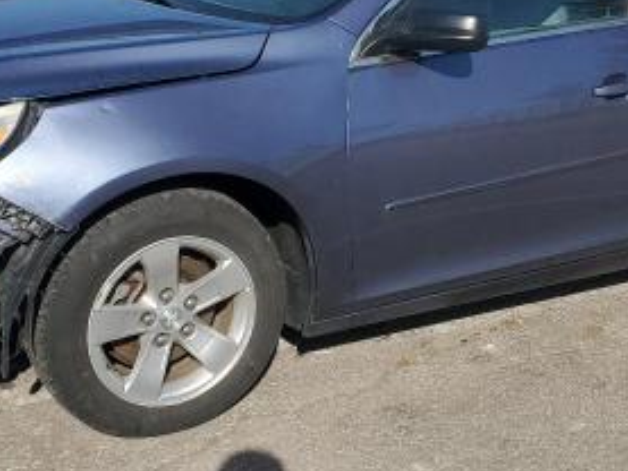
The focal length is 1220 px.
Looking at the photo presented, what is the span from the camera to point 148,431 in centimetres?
365

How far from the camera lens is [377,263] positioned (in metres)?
3.90

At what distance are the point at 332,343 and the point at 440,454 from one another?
0.86 m

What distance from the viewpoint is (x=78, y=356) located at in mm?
3451

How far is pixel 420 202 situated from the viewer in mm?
3891

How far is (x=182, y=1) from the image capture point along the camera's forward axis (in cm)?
414

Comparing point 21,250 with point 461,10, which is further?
point 461,10

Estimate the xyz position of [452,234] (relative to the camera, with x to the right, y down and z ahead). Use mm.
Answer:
(452, -4, 4007)

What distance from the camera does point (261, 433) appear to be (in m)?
3.75

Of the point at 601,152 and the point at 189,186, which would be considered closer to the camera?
the point at 189,186

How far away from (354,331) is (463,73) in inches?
44.1

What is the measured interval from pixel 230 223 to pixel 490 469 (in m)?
1.06

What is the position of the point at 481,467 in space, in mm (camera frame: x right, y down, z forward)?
(497, 689, 3635)

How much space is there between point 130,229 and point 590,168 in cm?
169

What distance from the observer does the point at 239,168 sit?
11.6 ft

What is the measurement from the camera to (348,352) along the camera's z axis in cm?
437

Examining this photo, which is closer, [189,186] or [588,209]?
[189,186]

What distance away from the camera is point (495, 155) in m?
3.98

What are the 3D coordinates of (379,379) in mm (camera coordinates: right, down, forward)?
(224, 490, 4167)

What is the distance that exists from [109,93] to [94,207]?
330 mm

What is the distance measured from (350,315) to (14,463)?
1140mm
